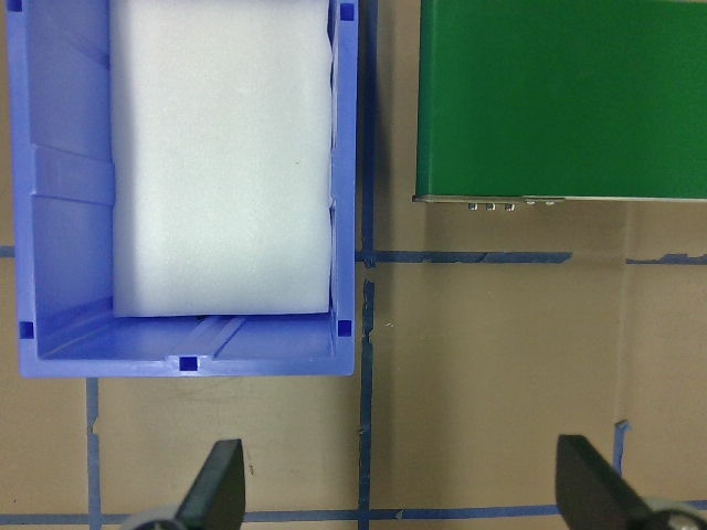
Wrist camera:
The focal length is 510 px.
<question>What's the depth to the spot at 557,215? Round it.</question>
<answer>Maybe 45 cm.</answer>
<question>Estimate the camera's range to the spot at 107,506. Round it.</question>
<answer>That's 45 cm.</answer>
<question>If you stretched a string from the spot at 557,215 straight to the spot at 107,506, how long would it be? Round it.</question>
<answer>Around 48 cm.</answer>
